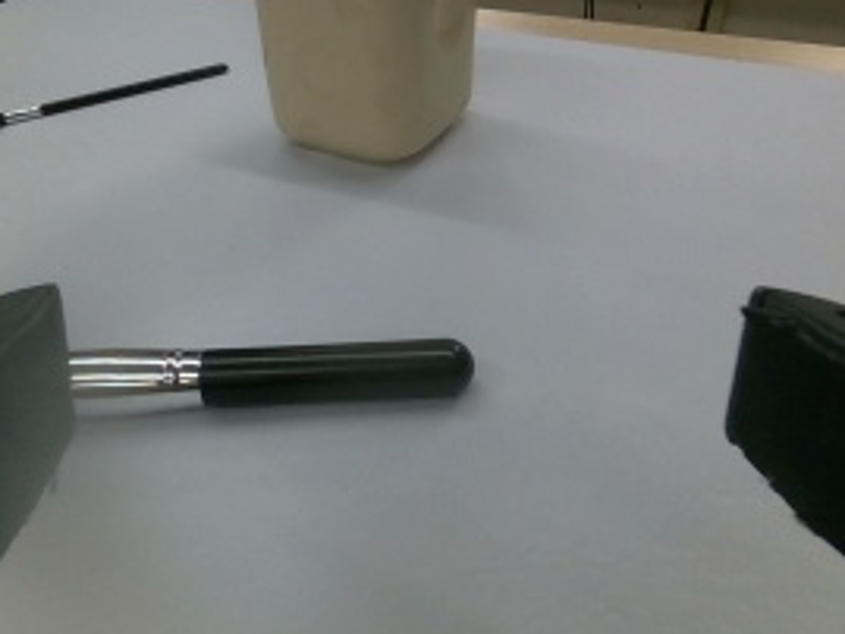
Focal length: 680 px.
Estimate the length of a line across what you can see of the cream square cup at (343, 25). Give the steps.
Actual size ≈ 9.5 cm
Opposite edges: (262, 25), (472, 25)
Size in the image = 472 − 262 = 210 px
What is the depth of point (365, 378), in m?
0.197
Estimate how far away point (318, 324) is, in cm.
23.3
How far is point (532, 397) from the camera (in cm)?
20.0
